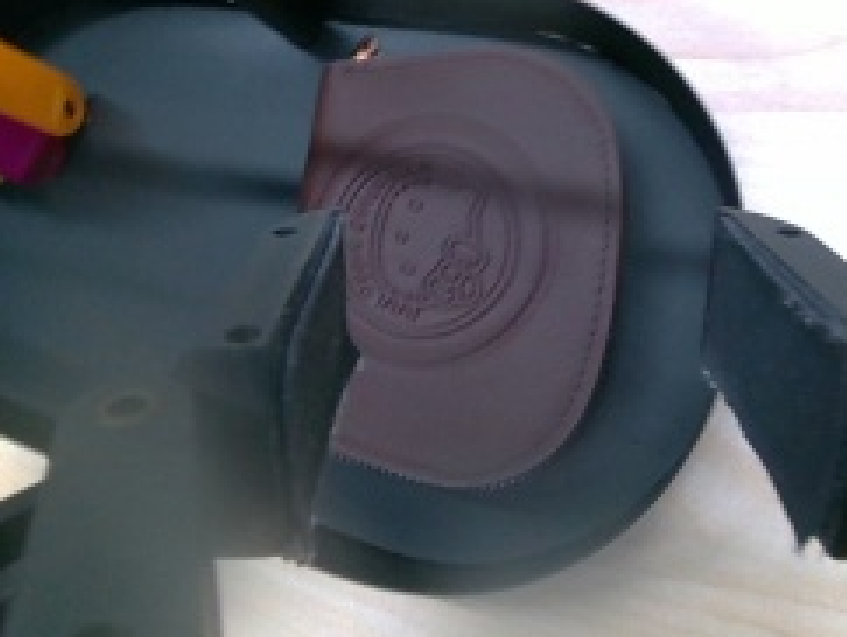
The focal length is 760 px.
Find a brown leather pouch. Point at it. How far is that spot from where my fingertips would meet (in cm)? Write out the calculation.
Where the fingertips would meet: pixel (521, 264), depth ≈ 11.2 cm
Brown leather pouch: pixel (474, 267), depth ≈ 19.2 cm
Ahead = object depth - fingertip depth = 19.2 - 11.2 = 8.0 cm
Right of the fingertips ≈ -0.5 cm
Down from the fingertips ≈ 0.6 cm
Straight-line distance = √(ahead² + right² + down²) = √(8.0² + (-0.5)² + 0.6²) = 8.0 cm
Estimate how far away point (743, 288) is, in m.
0.09
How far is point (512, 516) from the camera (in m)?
0.19
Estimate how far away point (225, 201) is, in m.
0.24
